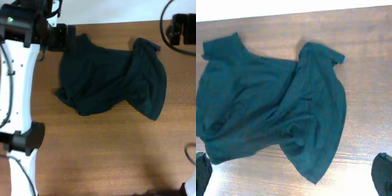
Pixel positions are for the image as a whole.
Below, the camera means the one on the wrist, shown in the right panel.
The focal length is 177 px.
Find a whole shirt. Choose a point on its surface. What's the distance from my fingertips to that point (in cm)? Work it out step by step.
Where the fingertips would meet: at (290, 162), depth ≈ 9.5 cm
Whole shirt: at (270, 103), depth ≈ 49.2 cm
Ahead = object depth - fingertip depth = 49.2 - 9.5 = 39.7 cm
Right of the fingertips ≈ -5.7 cm
Down from the fingertips ≈ -1.7 cm
Distance = sqrt(ahead^2 + right^2 + down^2) = sqrt(39.7^2 + (-5.7)^2 + (-1.7)^2) = 40.1 cm
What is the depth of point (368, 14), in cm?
48.2
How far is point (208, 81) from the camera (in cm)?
54.6
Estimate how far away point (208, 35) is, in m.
0.585
